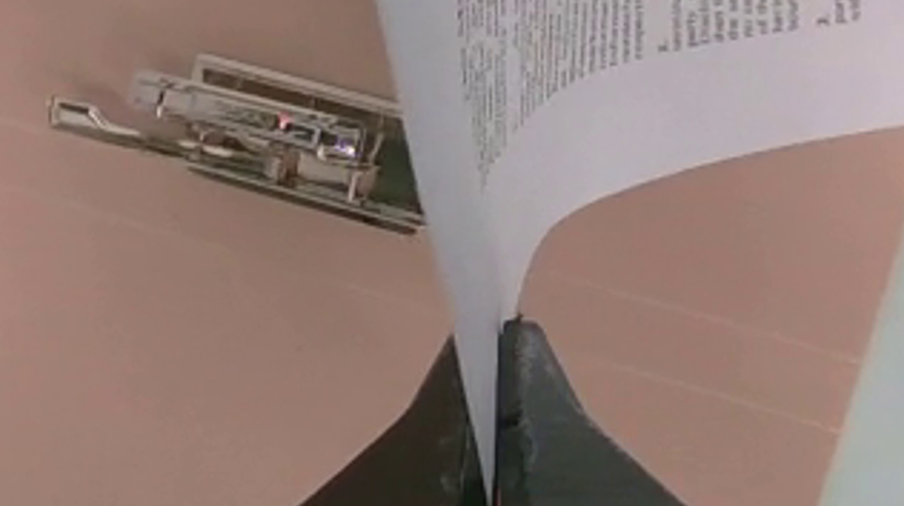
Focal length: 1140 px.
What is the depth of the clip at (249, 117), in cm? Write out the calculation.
True size ≈ 3.2 cm
Edge pixels: (231, 180), (263, 71)
Size in pixels = sqrt((263 - 231)^2 + (180 - 71)^2) = 114 px
Depth = focal length * true size / size in pixels = 1140 * 3.2 / 114 = 32.0 cm
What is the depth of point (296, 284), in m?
0.328
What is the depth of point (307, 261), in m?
0.326
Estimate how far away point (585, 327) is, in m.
0.311
